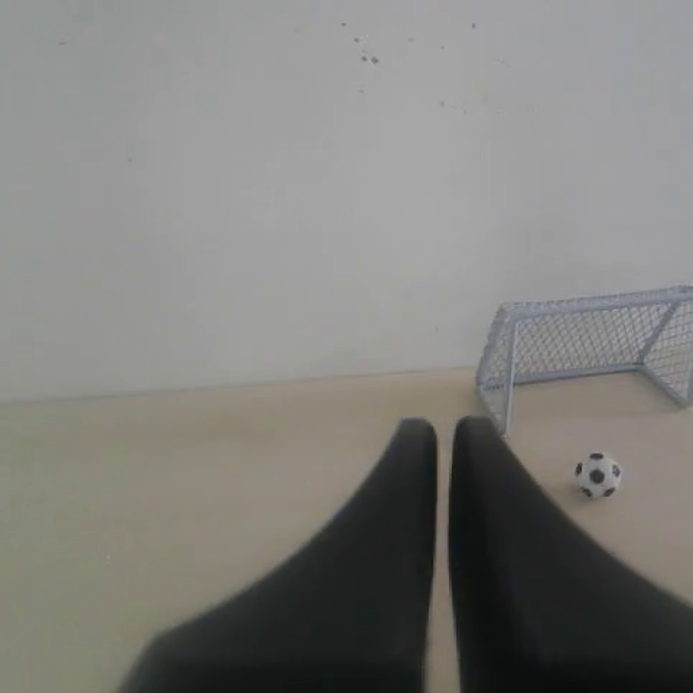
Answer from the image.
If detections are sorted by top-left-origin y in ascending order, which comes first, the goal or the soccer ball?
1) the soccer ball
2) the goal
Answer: 2
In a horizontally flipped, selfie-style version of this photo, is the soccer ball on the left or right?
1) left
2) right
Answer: 1
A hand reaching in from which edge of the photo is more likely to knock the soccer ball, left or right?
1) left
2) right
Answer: 2
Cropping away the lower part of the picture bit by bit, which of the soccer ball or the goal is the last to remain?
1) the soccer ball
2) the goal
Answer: 2
